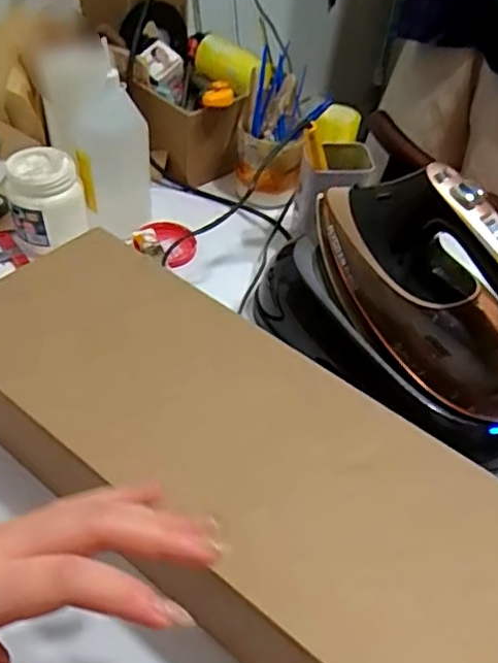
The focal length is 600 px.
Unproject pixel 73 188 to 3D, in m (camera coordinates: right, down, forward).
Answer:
(-0.185, -0.149, 0.660)

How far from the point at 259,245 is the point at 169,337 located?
0.30 meters

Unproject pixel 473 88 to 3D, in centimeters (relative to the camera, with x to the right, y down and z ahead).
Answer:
(41.7, -44.6, 117.6)

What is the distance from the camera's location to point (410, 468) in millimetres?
385

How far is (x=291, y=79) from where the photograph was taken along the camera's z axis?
2.469 ft

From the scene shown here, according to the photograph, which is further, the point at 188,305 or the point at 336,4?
the point at 336,4

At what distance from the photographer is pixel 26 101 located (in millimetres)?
730

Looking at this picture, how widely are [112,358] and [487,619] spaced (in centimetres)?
32.0

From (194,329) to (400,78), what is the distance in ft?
3.55

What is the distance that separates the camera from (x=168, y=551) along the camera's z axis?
251mm

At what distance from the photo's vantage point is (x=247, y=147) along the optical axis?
75.8cm

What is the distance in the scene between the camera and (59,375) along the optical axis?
1.555ft

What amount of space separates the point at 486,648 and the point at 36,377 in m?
0.36

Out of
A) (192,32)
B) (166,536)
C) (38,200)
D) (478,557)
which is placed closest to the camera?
(166,536)

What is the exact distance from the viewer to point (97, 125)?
0.72 m

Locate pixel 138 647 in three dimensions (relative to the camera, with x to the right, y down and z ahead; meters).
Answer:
(-0.077, 0.219, 0.398)

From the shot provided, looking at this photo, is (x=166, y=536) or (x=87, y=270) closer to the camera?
(x=166, y=536)

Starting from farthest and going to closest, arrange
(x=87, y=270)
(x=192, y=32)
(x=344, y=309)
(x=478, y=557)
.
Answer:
(x=192, y=32) > (x=344, y=309) > (x=87, y=270) > (x=478, y=557)

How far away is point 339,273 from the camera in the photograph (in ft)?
1.75

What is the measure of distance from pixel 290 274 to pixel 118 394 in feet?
0.71

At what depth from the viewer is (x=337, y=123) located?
2.373 ft

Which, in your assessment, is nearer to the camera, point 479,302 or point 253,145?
point 479,302

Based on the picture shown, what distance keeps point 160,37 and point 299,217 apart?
33.8 centimetres
